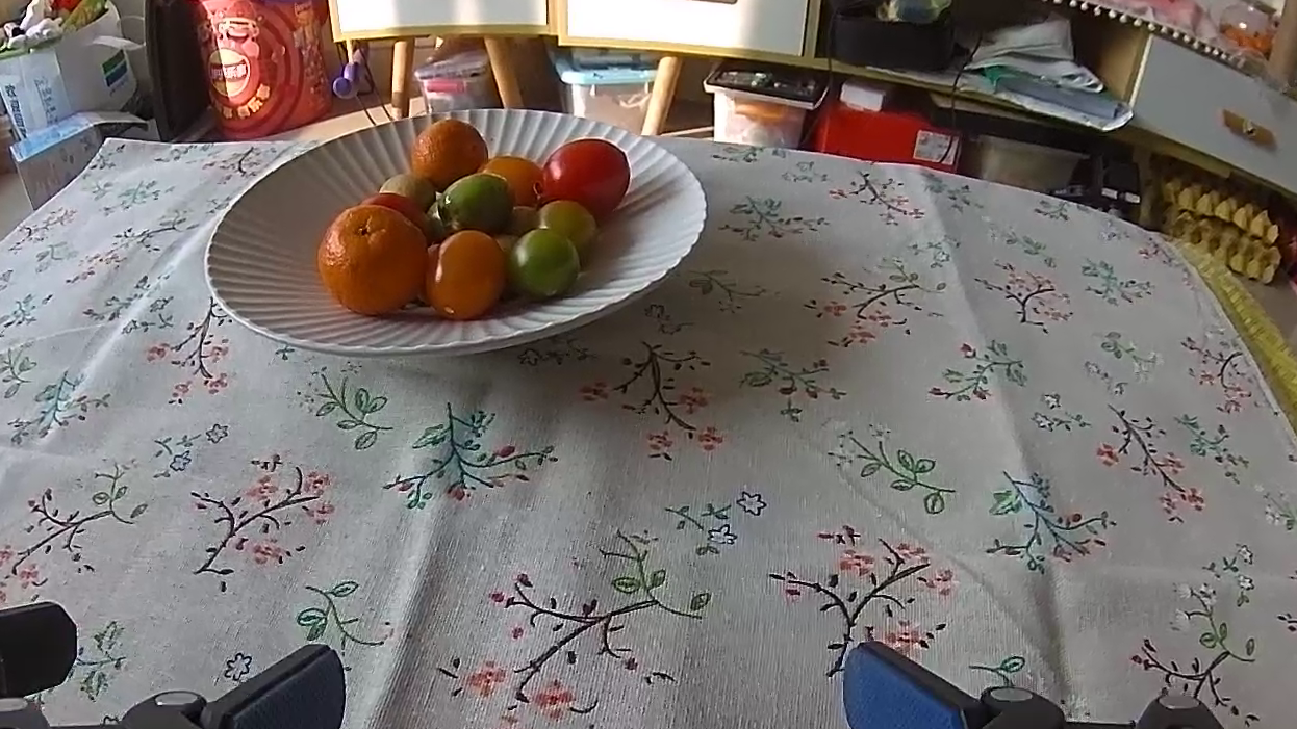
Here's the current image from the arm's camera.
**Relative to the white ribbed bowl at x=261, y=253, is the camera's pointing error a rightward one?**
Yes

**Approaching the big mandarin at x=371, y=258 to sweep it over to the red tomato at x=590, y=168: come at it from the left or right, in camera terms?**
Left

